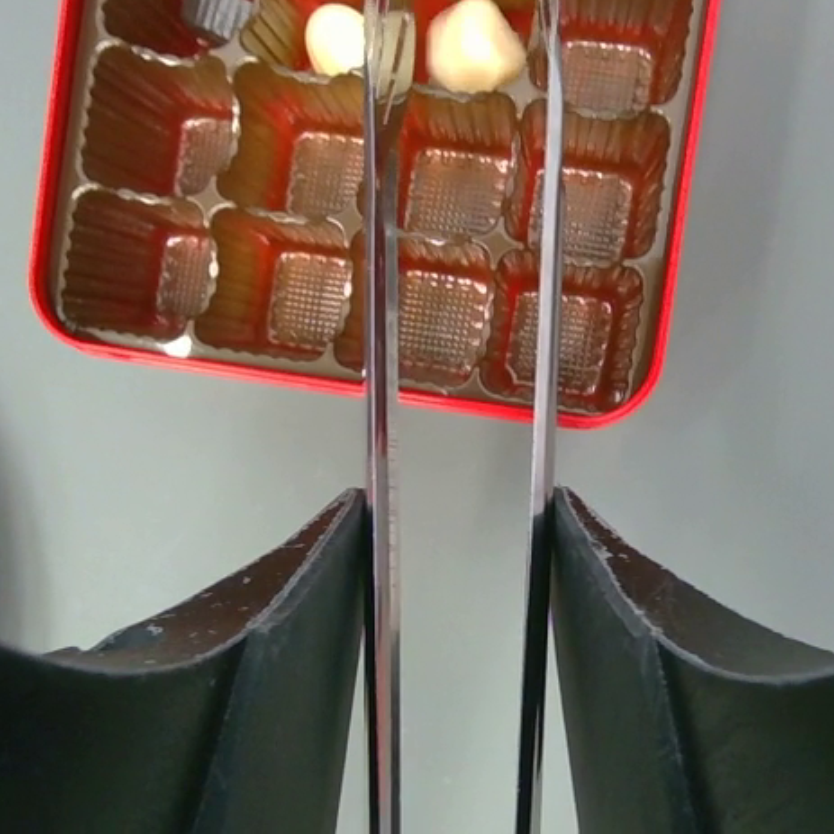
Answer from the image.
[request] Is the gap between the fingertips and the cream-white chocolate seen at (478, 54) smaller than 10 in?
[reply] yes
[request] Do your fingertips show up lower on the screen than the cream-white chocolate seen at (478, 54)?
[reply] yes
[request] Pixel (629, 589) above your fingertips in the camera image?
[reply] no
